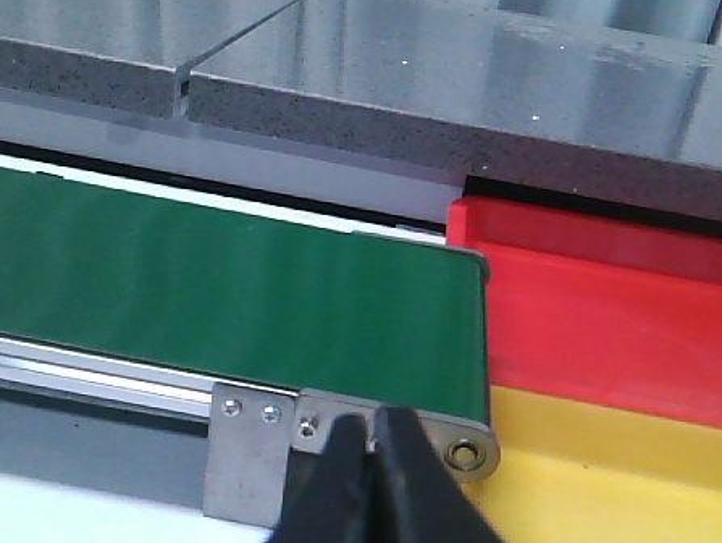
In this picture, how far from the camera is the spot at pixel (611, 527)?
365 mm.

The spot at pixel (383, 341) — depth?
352 mm.

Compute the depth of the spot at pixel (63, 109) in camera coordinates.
619 mm.

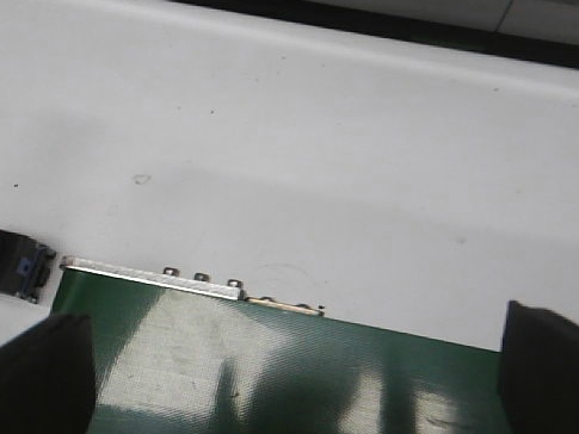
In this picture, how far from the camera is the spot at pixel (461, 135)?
332 mm.

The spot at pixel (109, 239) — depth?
316 mm.

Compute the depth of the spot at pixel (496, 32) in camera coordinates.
347 mm.

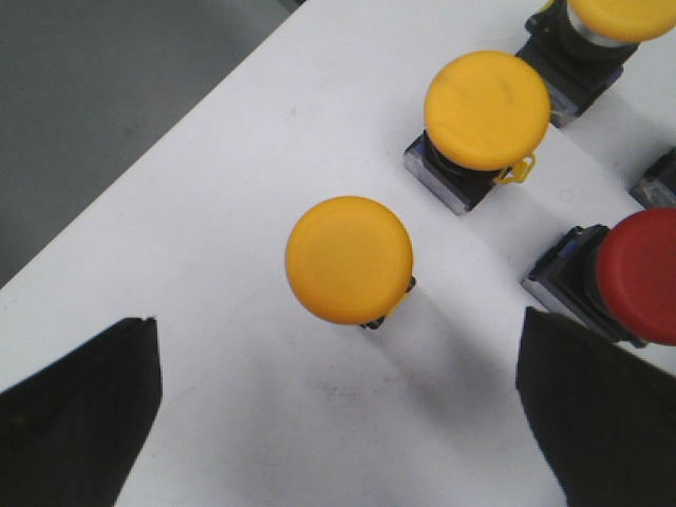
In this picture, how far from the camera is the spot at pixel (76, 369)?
76 mm.

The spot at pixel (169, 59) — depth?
1062 mm.

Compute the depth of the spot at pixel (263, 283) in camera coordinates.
226 mm.

